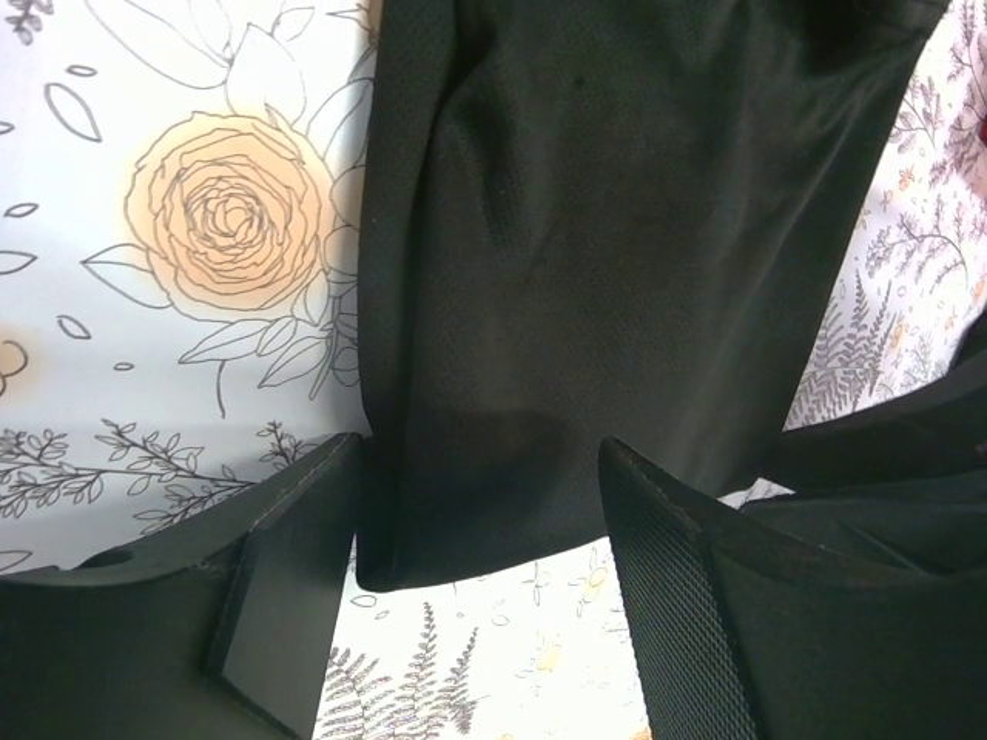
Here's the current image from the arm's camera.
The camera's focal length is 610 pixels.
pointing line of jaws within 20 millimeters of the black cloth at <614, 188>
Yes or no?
No.
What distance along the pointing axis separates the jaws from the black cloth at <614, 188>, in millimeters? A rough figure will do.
67
